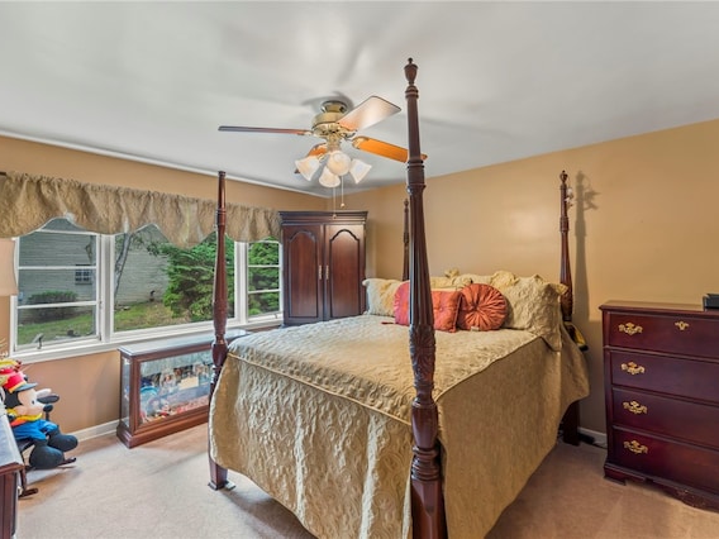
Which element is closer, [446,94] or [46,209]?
[446,94]

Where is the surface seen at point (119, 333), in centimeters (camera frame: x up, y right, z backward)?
(-56, -212, -292)

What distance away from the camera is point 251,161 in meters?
3.04

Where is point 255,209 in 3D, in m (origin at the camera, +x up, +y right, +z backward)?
(0.67, -1.17, -3.74)

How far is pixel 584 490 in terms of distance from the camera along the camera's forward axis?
83.2 inches

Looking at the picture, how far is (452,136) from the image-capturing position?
2.53m

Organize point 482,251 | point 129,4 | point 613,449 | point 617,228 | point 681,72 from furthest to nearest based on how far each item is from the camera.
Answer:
point 482,251 > point 617,228 > point 613,449 > point 681,72 > point 129,4

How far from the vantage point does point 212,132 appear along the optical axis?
2383 millimetres

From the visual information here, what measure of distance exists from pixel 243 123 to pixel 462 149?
5.66 ft

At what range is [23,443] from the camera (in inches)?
80.3

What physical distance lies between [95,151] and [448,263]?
3293 millimetres

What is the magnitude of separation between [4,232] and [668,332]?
14.2 feet

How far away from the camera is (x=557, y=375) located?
2.23 m

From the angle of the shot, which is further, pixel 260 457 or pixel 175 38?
pixel 260 457

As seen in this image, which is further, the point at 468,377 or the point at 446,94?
the point at 446,94

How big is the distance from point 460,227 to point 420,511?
2.71 metres

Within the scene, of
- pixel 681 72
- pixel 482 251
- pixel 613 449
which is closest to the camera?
pixel 681 72

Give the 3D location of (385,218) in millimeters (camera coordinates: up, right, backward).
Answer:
(621, 310, -4105)

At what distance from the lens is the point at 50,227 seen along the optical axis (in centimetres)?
261

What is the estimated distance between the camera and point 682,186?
2.40 metres

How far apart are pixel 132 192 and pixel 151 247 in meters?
0.54

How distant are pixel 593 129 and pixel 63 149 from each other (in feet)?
13.0

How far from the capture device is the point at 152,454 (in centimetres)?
248
